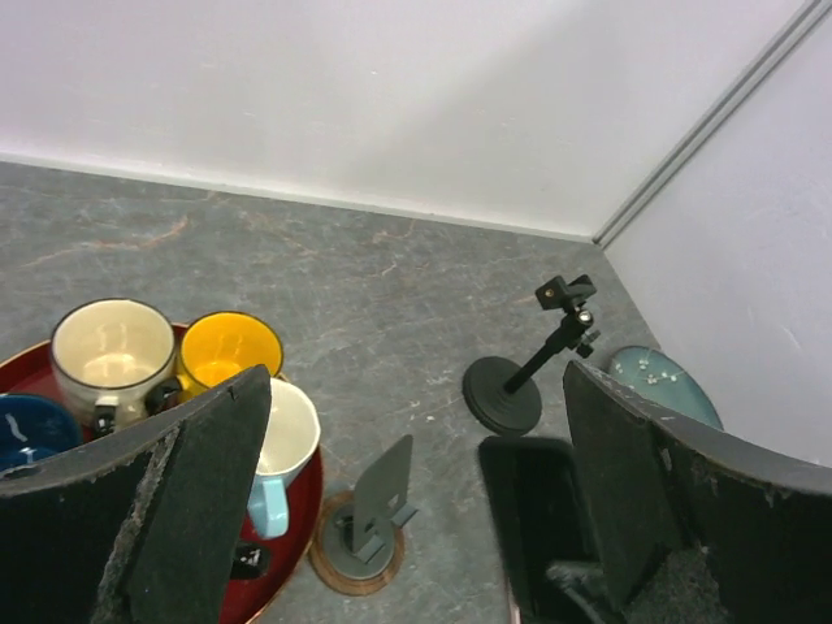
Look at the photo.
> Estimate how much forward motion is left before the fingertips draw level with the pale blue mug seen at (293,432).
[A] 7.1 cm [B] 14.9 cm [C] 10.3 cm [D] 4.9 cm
[C]
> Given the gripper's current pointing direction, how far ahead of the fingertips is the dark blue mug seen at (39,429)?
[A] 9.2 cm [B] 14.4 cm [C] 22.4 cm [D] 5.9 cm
[A]
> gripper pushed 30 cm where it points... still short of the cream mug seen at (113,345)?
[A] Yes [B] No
[B]
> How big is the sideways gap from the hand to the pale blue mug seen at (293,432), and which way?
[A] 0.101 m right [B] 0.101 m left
[B]
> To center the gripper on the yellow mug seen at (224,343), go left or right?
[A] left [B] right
[A]
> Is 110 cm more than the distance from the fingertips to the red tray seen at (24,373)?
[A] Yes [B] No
[A]
